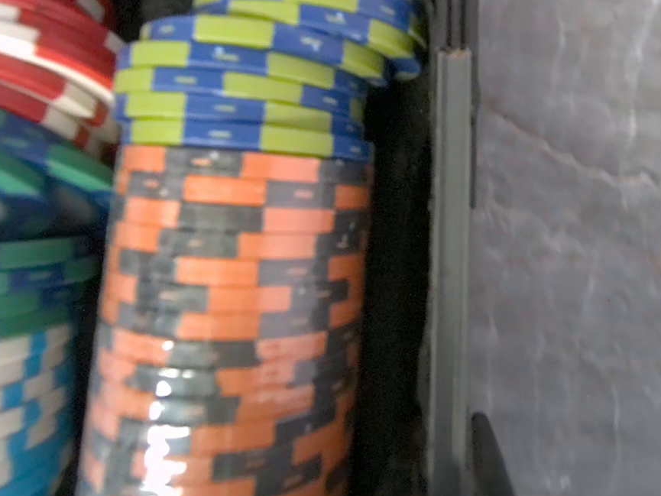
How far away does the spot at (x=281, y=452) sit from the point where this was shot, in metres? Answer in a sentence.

Measured from the camera, the spot at (x=281, y=452) is 0.079 m away.

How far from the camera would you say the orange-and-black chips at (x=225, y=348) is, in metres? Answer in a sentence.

From the viewpoint of this photo, the orange-and-black chips at (x=225, y=348) are 0.076 m away.

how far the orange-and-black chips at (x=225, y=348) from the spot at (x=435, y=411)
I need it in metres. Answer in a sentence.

The straight-line distance between the orange-and-black chips at (x=225, y=348) and the spot at (x=435, y=411) is 0.030 m.

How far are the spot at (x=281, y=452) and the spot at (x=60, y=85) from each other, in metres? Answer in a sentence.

A string stretched from the spot at (x=281, y=452) to the spot at (x=60, y=85) would measure 0.064 m.

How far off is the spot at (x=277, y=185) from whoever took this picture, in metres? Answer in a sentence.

The distance between the camera and the spot at (x=277, y=185) comes out to 0.075 m.

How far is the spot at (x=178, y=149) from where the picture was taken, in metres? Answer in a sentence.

In this image, the depth of the spot at (x=178, y=149) is roughly 0.076 m.

